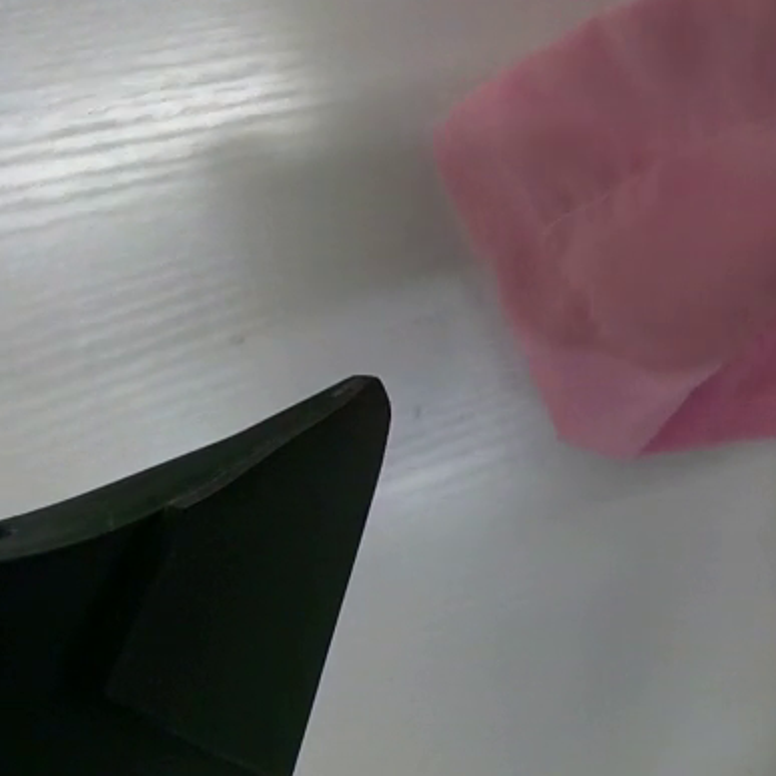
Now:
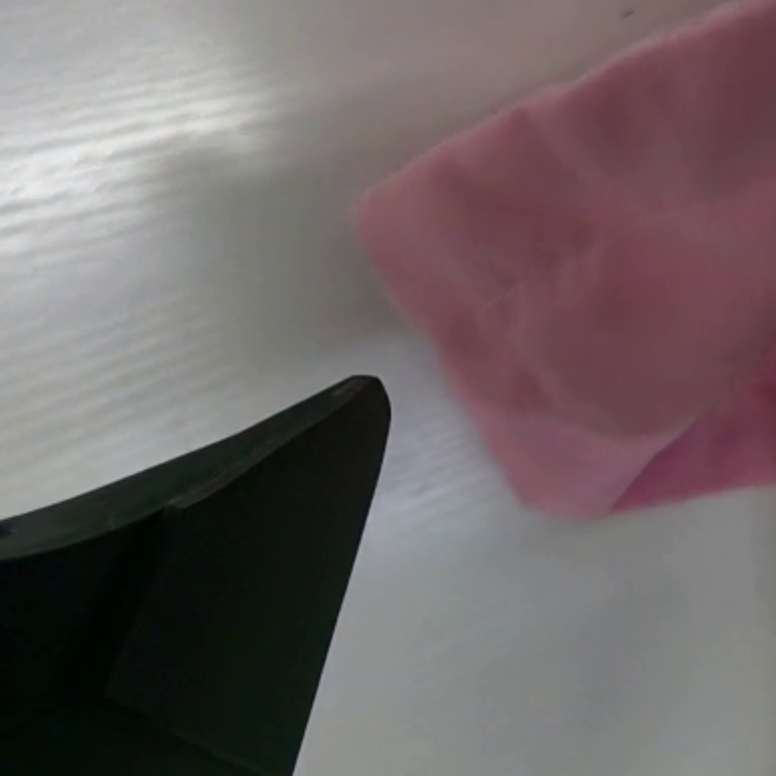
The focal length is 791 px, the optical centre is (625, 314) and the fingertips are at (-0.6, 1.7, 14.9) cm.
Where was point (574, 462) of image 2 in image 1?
[614, 399]
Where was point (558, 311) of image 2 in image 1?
[613, 235]
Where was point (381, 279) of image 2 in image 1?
[451, 202]
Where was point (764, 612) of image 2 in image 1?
out of view
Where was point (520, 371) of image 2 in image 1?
[572, 300]
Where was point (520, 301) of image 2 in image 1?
[577, 225]
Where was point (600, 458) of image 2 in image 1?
[639, 395]
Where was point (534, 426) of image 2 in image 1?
[578, 361]
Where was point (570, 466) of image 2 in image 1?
[610, 403]
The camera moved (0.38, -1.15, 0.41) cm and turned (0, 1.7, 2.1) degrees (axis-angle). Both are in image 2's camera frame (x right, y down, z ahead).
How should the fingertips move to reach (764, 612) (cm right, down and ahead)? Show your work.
Same point in image 1: out of view, so can't triangulate
Estimated depth ≈ 24.1 cm
Right of the camera = (x − centre x) × depth ÷ focal length = (764 − 625) × 24.1 ÷ 791 = 4.2 cm
Down from the camera = (y − centre y) × depth ÷ focal length = (612 − 314) × 24.1 ÷ 791 = 9.1 cm
From the fingertips = (right, down, depth) − fingertips = (4.2, 9.1, 24.1) − (-0.6, 1.7, 14.9) = (4.8, 7.4, 9.2) cm
Between the fingers? no
